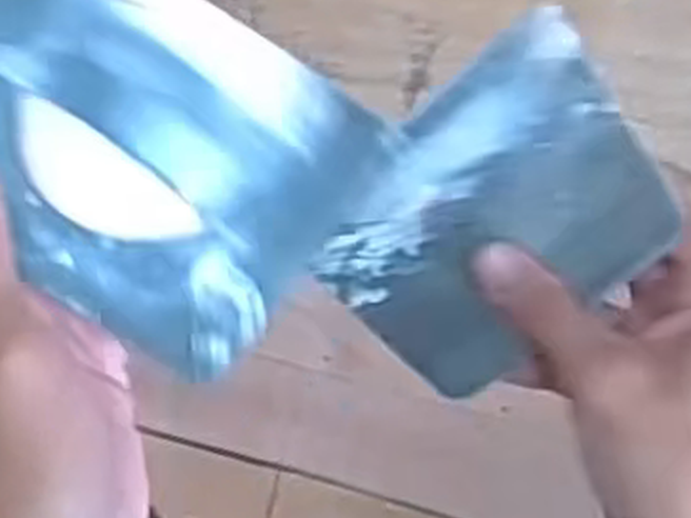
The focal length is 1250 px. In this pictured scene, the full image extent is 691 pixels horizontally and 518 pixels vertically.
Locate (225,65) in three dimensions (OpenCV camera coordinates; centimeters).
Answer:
(-3.4, -5.5, 35.5)

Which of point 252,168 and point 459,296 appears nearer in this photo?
point 252,168

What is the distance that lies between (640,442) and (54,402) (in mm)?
205

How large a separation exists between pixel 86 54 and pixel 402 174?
155 millimetres

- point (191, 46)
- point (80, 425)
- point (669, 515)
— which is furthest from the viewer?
point (669, 515)

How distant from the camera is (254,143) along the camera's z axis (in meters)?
0.355

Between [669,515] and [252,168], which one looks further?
[669,515]

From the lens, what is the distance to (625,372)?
1.390 ft

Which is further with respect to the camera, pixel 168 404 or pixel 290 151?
pixel 168 404

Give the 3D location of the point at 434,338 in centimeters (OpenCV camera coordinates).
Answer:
(3.3, 2.9, 46.6)

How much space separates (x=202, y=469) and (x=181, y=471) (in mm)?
21

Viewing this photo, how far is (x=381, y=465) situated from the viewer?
1.318 metres

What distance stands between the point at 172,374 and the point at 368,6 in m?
0.433

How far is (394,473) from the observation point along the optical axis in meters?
1.321

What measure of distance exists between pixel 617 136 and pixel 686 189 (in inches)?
1.21

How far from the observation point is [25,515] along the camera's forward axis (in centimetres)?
30.4

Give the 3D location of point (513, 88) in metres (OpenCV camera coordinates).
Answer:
(0.060, -0.062, 0.459)

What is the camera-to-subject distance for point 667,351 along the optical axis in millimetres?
439

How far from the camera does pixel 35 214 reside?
13.31 inches

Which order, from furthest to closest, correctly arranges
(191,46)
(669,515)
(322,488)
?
(322,488)
(669,515)
(191,46)

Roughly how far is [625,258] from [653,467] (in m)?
0.078

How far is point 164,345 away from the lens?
34.9cm

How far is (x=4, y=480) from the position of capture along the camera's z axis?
0.303 meters
